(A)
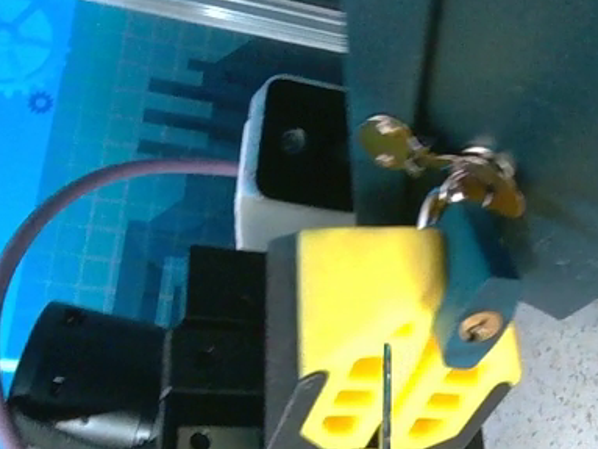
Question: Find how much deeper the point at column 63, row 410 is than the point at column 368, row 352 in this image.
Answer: 4.3 inches

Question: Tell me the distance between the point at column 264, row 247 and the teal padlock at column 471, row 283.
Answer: 4.2 inches

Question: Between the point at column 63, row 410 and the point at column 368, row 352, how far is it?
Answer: 6.0 inches

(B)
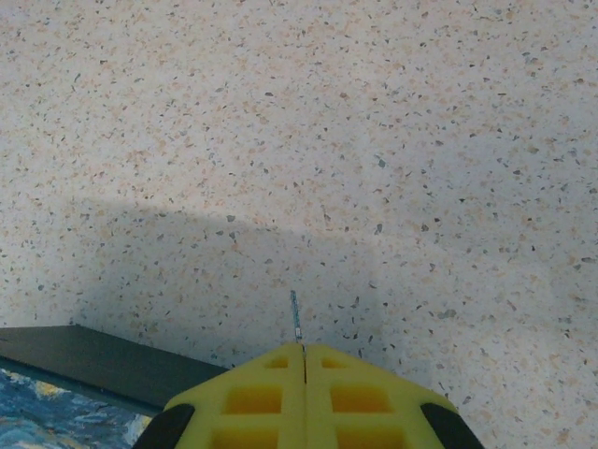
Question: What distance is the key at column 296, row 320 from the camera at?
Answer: 6.4 inches

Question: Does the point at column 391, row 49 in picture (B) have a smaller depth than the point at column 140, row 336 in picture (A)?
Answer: Yes

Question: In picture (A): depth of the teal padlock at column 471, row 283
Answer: 4.4 inches

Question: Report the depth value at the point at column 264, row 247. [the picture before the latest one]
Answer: 8.2 inches

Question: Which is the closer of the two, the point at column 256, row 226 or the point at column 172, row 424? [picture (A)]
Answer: The point at column 172, row 424

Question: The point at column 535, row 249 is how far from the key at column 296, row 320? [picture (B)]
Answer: 4.2 inches

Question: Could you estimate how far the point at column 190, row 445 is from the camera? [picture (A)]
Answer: 6.8 inches

